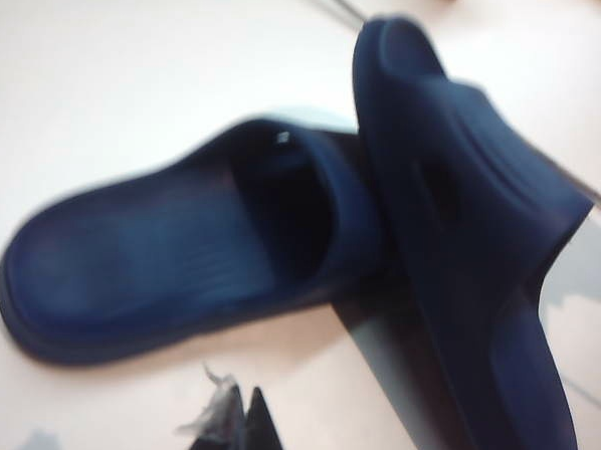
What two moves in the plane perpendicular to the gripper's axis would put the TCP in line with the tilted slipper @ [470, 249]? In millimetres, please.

It's 95 millimetres to the right and 38 millimetres down.

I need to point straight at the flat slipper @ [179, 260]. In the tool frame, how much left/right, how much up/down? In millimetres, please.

The sideways and vertical offset from the gripper's axis to the flat slipper @ [179, 260] is 49 millimetres to the left and 54 millimetres down.

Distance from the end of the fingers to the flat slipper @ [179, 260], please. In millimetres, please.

151 millimetres, roughly.

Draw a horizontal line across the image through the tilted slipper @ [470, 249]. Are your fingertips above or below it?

In the image, the fingertips are below the tilted slipper @ [470, 249].

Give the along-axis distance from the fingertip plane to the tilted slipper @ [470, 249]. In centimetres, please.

The tilted slipper @ [470, 249] is 12.0 centimetres ahead.

